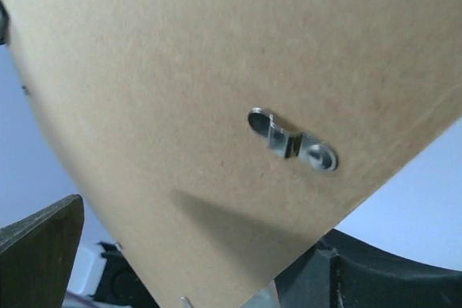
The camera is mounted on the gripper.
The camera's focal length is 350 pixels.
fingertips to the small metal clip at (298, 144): 77 millimetres.
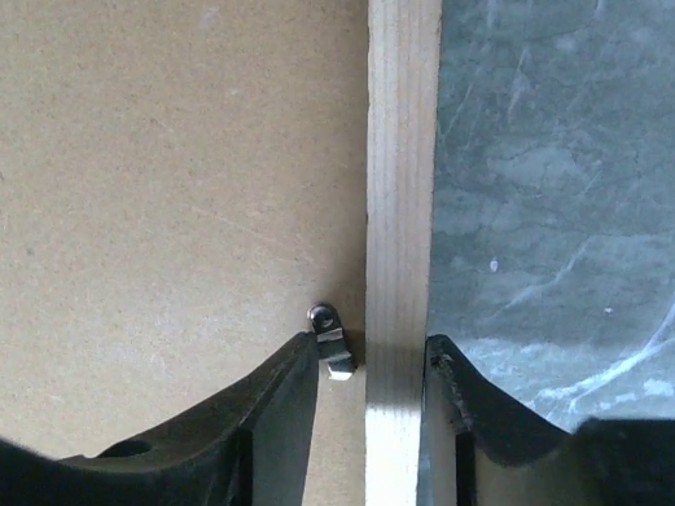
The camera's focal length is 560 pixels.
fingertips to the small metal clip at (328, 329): 14 millimetres.
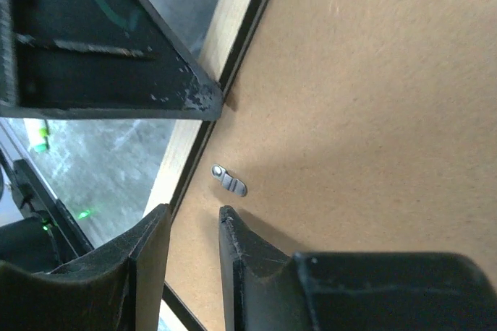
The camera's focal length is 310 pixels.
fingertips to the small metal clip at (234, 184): 24 millimetres.
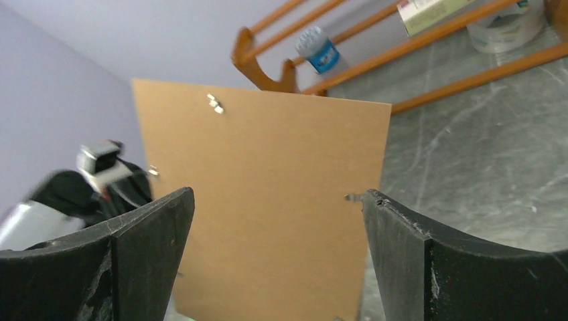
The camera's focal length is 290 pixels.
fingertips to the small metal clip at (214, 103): 197 millimetres.
